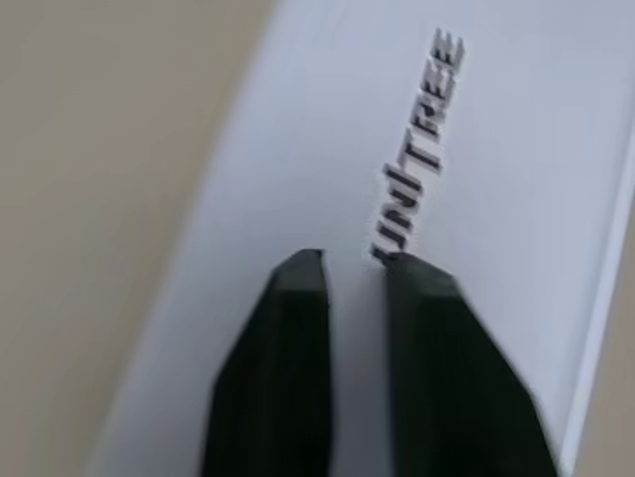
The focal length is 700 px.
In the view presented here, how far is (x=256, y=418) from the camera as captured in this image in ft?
0.276

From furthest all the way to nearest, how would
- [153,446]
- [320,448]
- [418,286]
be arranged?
[153,446], [418,286], [320,448]

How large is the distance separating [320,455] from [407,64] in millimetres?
111

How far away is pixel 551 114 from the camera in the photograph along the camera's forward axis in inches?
6.44

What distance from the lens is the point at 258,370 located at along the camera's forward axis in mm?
91

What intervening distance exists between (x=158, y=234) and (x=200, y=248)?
0.012 metres

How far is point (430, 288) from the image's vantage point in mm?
108

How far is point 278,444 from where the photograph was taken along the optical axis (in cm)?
8.1

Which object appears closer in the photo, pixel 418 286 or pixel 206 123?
pixel 418 286

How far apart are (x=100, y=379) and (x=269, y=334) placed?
2.91 inches

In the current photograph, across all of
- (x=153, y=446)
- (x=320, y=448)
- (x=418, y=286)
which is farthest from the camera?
(x=153, y=446)

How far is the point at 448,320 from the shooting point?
0.323 ft

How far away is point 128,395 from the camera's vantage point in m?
0.150

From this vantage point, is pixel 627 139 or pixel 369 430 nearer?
pixel 369 430

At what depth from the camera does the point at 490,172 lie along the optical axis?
15.8 centimetres

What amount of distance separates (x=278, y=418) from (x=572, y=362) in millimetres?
90

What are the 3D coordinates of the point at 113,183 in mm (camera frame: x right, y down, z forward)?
(-50, -14, 170)

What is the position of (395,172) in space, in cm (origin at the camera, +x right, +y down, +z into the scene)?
(1.8, -1.5, 15.9)

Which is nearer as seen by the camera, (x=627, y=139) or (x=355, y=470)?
(x=355, y=470)

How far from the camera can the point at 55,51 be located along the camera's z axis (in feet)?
0.607

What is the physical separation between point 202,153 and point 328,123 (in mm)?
31

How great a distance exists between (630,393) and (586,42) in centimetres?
8.4

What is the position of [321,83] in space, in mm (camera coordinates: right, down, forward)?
(1, -38, 170)
